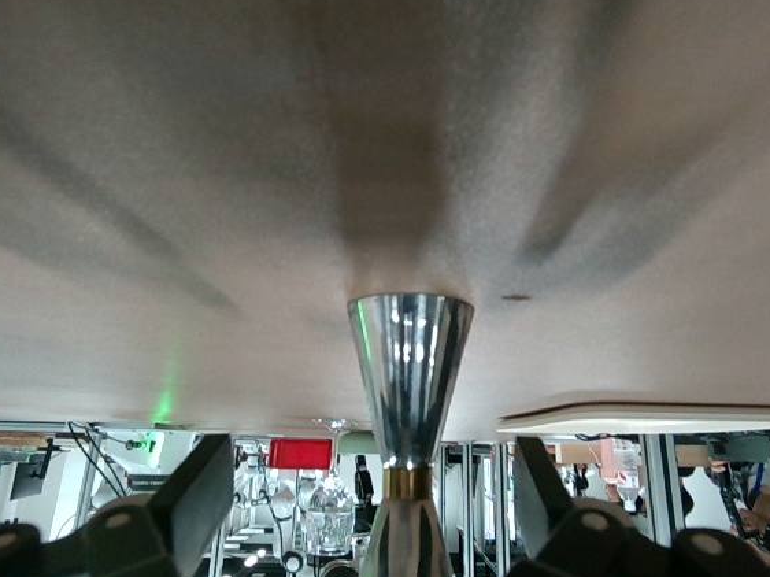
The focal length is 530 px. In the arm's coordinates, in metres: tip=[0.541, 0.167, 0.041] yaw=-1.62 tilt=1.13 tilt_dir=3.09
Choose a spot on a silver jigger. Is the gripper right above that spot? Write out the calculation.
Silver jigger: pixel (408, 376)
Spot straight below the gripper: (372, 472)
Error right in the image ≈ 0.011 m
Error up in the image ≈ 0.023 m
Image right, in the arm's axes = (cos(yaw), sin(yaw)) = (cos(-1.62), sin(-1.62)) = (-0.049, -0.999)
Image up, in the arm's axes = (-sin(yaw), cos(yaw)) = (0.999, -0.049)
Move = error right * image right + error up * image up = 0.011 * (-0.049, -0.999) + 0.023 * (0.999, -0.049) = (0.022, -0.012) m
Target = tip + move = (0.541, 0.167) + (0.022, -0.012) = (0.563, 0.155) m
Length of the move = sqrt(0.022^2 + (-0.012)^2) = 0.025 m
Lined up (within 0.02 m)? 0.025 >= 0.02, so no
